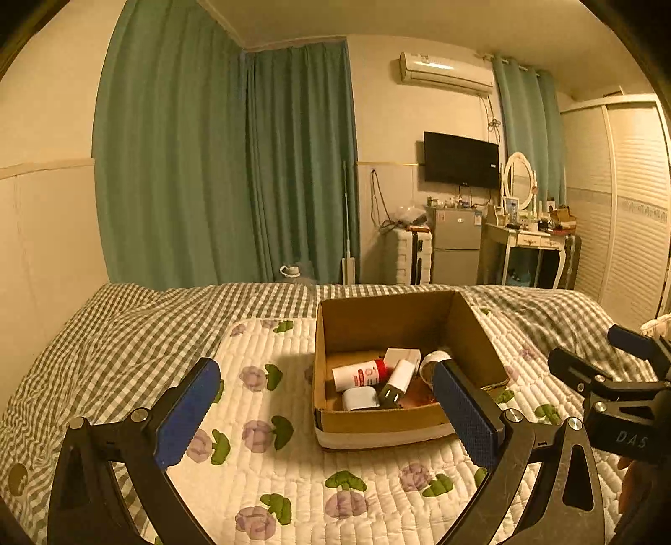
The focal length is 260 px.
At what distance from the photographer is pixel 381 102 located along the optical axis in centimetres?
174.4

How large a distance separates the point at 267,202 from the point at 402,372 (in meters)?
2.110

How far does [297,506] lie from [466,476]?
0.199 m

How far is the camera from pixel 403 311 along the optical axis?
38.5 centimetres

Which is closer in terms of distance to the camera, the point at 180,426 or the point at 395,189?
the point at 180,426

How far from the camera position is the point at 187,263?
1.225 m

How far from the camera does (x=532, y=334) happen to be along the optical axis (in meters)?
0.347

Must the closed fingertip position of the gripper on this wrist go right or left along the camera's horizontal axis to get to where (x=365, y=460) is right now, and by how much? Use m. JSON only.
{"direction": "right", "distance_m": 0.049}

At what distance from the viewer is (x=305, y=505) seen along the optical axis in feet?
0.653

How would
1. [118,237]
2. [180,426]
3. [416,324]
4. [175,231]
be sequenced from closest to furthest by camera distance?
[180,426]
[416,324]
[118,237]
[175,231]

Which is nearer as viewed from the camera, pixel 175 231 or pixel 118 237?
pixel 118 237

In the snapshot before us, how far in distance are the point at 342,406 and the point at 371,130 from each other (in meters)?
2.152

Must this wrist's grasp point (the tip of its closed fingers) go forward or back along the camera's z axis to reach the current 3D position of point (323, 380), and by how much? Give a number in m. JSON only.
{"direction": "forward", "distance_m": 0.194}

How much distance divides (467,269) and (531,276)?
945 mm

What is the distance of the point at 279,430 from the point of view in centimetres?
28.8

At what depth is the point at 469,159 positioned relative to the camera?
5.734ft

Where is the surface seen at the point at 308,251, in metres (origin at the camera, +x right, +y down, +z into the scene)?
(-0.154, -0.318, 2.298)

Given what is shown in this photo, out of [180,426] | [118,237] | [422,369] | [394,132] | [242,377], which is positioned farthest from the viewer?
[394,132]

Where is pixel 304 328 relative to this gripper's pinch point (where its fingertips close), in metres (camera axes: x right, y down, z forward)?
(-0.040, 0.043, 0.347)

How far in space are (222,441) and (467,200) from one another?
2.336 m

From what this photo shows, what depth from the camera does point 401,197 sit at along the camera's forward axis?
2000 mm

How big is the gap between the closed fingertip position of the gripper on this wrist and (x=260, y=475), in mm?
217

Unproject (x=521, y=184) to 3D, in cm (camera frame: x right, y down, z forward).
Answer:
(176.7, -93.0, 170.2)

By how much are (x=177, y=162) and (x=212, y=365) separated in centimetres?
135.6

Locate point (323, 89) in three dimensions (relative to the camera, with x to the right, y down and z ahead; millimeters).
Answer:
(-18, -1721, 1774)

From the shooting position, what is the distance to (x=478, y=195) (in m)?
1.881

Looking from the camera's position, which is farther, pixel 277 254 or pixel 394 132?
pixel 277 254
